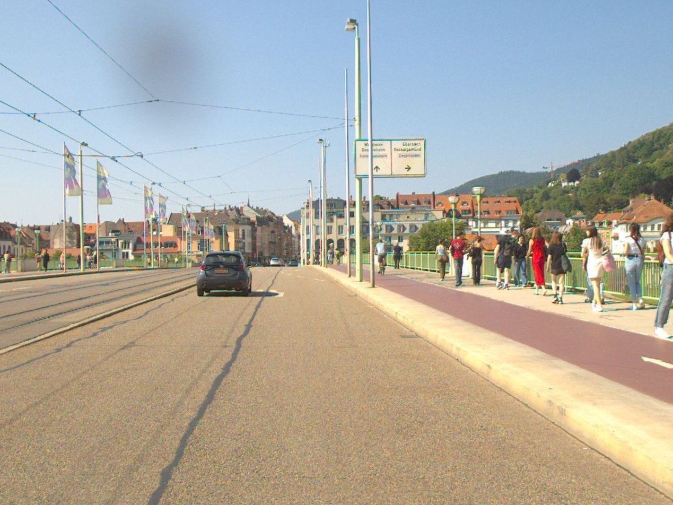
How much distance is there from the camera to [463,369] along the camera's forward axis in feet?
35.2

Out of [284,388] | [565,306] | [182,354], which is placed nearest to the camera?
[284,388]

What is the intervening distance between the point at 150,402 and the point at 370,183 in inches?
903

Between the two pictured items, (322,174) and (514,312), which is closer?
(514,312)

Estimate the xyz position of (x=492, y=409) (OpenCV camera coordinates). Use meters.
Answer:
(1.45, 1.40, 8.03)

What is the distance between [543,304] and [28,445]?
13.4m

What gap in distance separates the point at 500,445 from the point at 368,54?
2535 centimetres

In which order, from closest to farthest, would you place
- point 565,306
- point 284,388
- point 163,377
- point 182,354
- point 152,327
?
point 284,388 < point 163,377 < point 182,354 < point 152,327 < point 565,306

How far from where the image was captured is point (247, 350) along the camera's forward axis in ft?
41.1

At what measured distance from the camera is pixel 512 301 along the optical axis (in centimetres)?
1931

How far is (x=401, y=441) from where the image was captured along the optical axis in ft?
22.3

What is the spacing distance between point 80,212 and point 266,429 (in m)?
70.1

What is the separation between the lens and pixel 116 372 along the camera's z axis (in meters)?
10.3

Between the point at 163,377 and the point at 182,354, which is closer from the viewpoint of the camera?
the point at 163,377

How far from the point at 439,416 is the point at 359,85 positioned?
30.2 metres

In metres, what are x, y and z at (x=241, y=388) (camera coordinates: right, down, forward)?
(-1.02, 1.40, 9.22)

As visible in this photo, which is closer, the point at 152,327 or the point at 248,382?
the point at 248,382

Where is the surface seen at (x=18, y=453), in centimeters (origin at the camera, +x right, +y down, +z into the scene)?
(-231, 139, 619)

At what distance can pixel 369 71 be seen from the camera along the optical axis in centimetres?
3089

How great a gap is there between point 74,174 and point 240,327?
5580 cm

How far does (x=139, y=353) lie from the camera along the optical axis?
40.0 feet

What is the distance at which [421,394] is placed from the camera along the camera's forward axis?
910cm

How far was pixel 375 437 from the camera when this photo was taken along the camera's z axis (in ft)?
22.9
